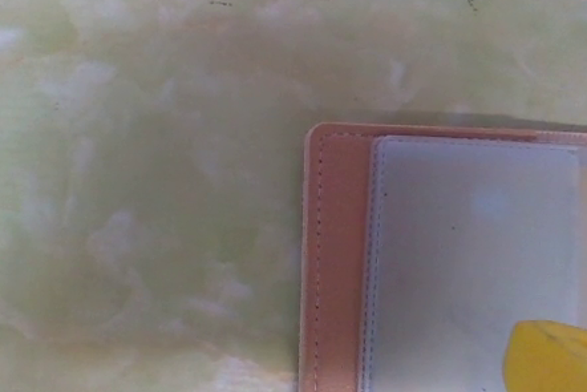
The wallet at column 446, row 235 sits 6.0cm from the gripper's fingertips.
